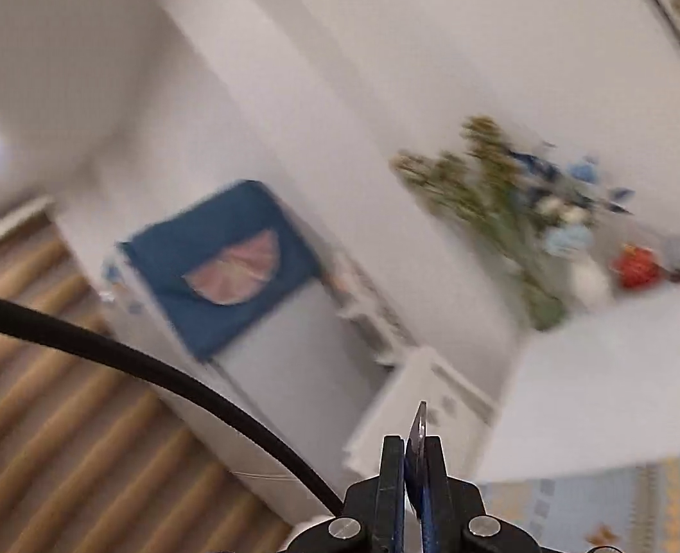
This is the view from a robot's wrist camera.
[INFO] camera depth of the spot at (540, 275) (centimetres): 81
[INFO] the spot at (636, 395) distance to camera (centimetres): 46
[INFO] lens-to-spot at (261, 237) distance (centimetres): 113
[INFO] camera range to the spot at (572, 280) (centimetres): 75
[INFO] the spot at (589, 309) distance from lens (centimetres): 74
